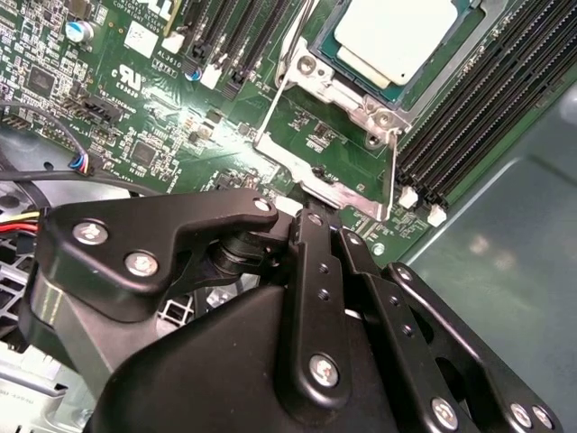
Along the camera's viewing axis, the slip could gouge motherboard at (163, 118) is 18.5 centimetres out.
Measured from the camera, the surface at (52, 289) is 7.0 centimetres away.
The image puts the surface at (484, 195) at a depth of 19.1 centimetres.
